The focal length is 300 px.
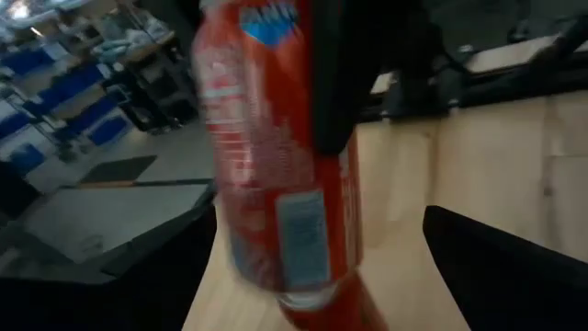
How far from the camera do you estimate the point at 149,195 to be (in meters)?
2.753

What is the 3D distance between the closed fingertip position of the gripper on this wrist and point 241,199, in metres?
0.033

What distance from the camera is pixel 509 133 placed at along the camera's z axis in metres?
0.399

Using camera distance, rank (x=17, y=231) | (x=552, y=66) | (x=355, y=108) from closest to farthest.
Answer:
(x=355, y=108)
(x=552, y=66)
(x=17, y=231)

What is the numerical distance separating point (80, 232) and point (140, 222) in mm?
808

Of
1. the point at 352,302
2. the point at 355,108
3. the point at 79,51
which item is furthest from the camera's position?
the point at 79,51

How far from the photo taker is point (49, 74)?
3417mm

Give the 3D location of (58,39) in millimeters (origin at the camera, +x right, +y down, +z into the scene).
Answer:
(-2692, -1462, 3333)

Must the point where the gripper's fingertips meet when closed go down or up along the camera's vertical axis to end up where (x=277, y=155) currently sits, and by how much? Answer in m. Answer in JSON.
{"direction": "up", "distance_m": 0.023}

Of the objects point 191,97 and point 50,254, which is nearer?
point 50,254

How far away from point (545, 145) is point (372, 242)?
0.243 m

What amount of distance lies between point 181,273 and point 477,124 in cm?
47.7

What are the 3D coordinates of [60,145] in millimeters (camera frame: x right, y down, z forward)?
(-2886, -276, 3600)

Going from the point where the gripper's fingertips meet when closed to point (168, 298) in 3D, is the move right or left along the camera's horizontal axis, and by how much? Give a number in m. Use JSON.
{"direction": "left", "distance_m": 0.043}

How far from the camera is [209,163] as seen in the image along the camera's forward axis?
2.736 m

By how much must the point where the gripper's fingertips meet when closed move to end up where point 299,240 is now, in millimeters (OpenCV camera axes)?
(-9, 8, 3)

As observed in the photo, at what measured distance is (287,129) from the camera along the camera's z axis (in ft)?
0.342

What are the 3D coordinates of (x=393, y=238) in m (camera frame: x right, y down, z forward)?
(0.116, 0.084, 0.353)

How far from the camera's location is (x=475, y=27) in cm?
228.8

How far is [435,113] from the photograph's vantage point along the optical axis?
1.614 ft

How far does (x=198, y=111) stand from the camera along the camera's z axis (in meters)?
3.912

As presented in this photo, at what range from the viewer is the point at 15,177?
10.888 feet

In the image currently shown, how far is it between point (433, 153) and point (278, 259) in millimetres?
383

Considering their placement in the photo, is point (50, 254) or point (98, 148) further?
point (98, 148)

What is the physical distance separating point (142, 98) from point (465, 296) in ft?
13.896

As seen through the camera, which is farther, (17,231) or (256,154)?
(17,231)

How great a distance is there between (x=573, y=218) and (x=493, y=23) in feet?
8.363
